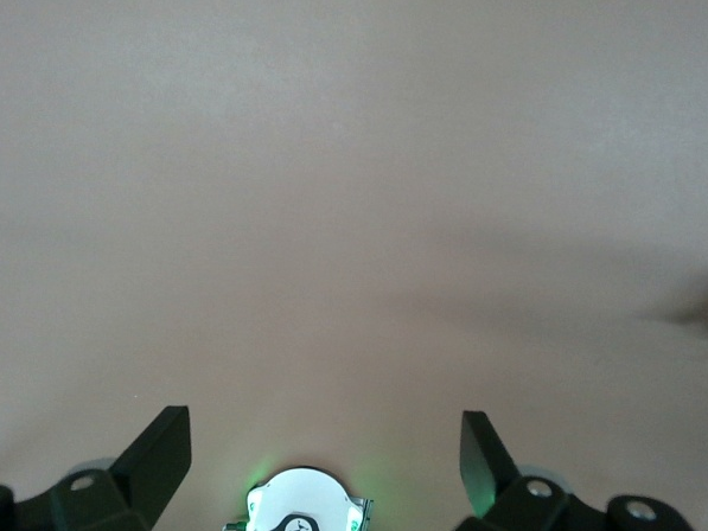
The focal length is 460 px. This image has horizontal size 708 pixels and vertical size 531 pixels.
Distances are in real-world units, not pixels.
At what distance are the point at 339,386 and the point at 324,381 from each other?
0.079 feet

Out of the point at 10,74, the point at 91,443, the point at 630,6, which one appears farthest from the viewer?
the point at 91,443

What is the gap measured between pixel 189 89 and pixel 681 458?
2.782ft

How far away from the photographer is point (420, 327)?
63.5cm

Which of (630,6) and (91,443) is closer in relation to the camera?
(630,6)

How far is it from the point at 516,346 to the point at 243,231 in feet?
1.327

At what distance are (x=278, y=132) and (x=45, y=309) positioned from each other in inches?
17.17

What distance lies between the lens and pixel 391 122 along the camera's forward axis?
0.571m

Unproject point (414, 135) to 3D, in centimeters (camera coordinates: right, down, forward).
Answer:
(7.5, -16.2, 57.2)

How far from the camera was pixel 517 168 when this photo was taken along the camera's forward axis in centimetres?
57.3

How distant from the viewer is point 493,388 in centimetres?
65.0

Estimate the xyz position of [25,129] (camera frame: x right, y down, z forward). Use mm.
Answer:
(-436, -180, 605)

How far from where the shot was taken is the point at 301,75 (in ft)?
1.851

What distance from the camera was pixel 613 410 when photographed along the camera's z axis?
64.6 cm

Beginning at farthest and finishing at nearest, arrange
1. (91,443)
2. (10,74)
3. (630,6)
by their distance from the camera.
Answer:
(91,443), (10,74), (630,6)

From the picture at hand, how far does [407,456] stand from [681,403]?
392 mm

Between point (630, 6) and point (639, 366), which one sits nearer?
point (630, 6)

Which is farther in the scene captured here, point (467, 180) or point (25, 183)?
point (25, 183)

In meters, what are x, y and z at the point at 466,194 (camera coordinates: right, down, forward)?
(0.143, -0.090, 0.586)

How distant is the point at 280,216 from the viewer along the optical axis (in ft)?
2.002

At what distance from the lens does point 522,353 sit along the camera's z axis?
2.080 feet

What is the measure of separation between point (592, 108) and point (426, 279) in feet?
0.950

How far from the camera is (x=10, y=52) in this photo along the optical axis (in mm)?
582
